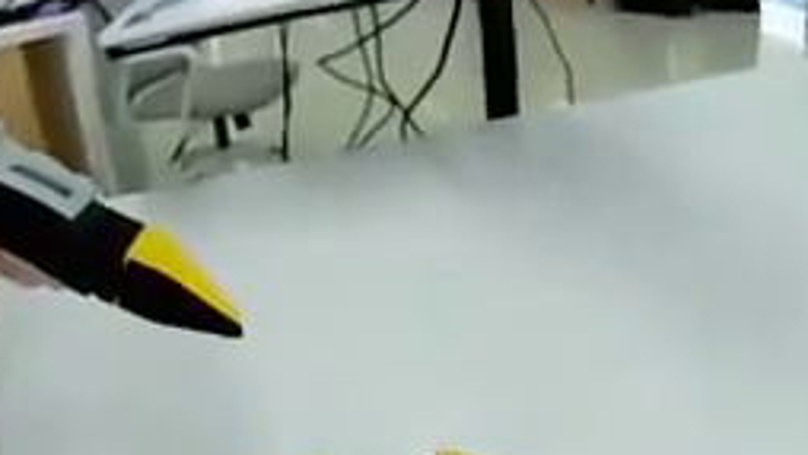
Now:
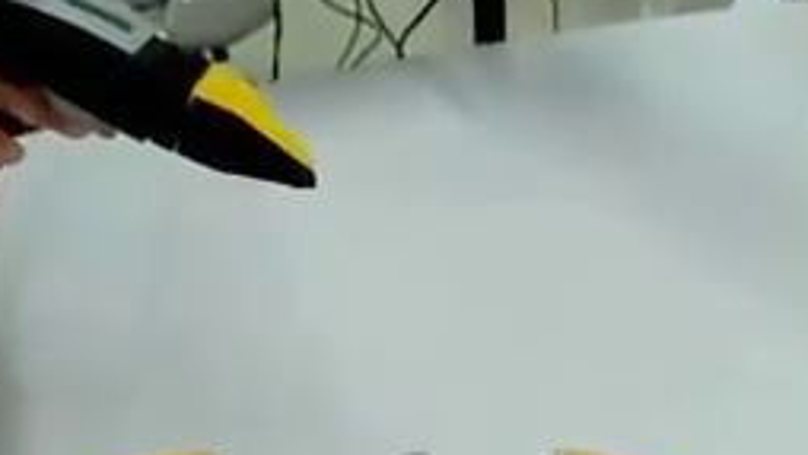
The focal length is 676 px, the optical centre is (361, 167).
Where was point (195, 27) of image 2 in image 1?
[222, 91]
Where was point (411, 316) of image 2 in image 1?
[389, 434]
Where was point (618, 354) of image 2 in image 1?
out of view
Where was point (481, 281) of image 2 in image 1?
[468, 394]
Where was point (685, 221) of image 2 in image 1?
[695, 317]
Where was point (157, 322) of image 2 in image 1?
[125, 432]
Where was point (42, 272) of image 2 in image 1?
[19, 369]
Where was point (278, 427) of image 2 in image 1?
out of view
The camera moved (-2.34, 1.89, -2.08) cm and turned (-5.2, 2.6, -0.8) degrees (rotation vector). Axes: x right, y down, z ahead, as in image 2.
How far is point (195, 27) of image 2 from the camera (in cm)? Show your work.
Same point in image 1: (222, 91)
Lens distortion: small
With the camera's turn undone = (222, 91) rotated by (5.2, -2.6, 0.8) degrees = (189, 25)
Disparity in x = 189 - 195 = -6 px, too small to triangulate
Depth by eye ~ 203.2 cm
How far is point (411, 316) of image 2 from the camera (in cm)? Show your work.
Same point in image 1: (389, 434)
Lens distortion: too large to triangulate
Depth by eye ~ 28.0 cm
